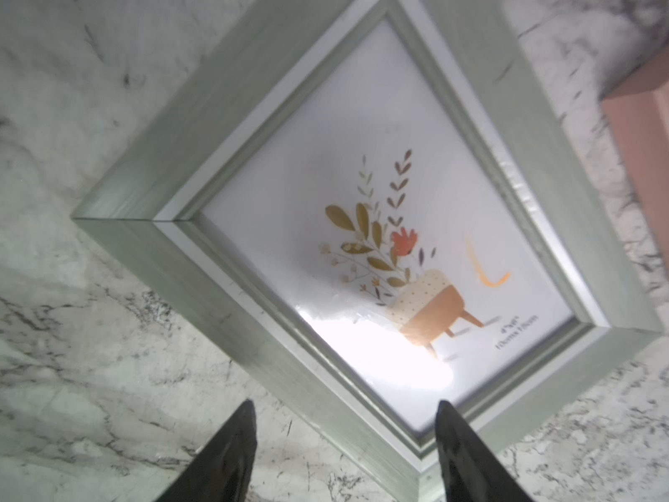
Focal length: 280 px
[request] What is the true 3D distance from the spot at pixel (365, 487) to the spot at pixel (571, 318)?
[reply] approximately 0.144 m
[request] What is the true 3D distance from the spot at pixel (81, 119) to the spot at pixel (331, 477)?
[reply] approximately 0.197 m
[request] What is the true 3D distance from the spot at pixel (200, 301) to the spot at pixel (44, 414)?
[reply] approximately 0.098 m
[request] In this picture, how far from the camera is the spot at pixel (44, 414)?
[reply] approximately 0.136 m
